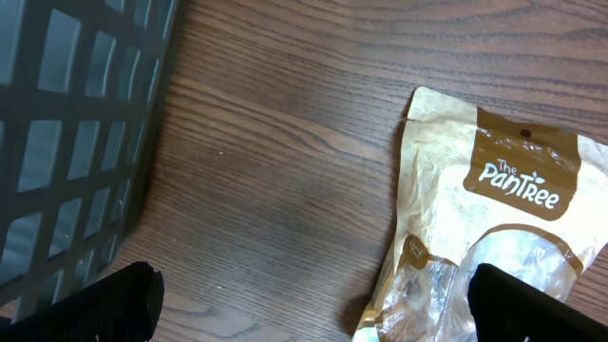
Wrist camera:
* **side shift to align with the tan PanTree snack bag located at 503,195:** 12.7 centimeters right
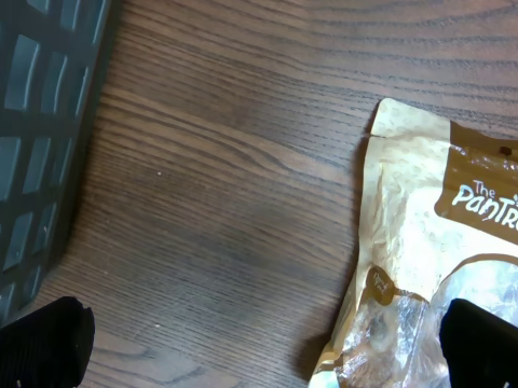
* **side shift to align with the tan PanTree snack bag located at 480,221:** 12.7 centimeters right
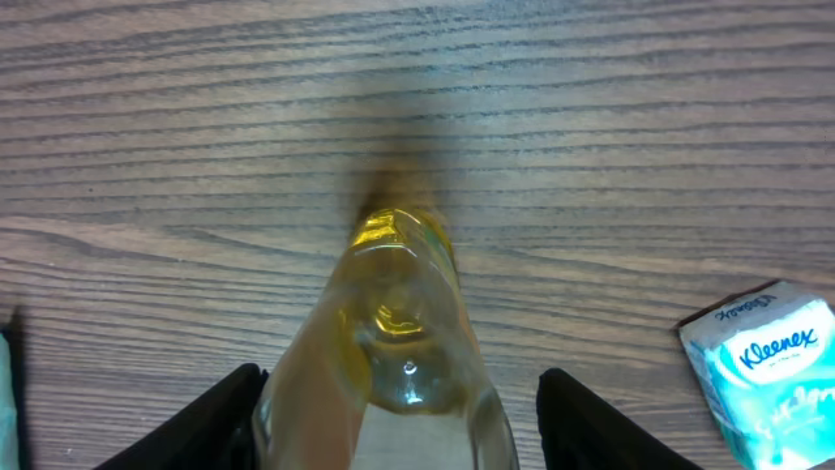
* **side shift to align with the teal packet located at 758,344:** 14.0 centimeters right
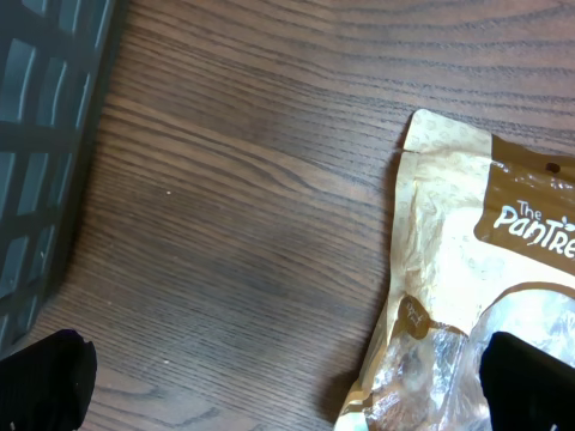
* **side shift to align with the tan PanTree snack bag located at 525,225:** 12.6 centimeters right
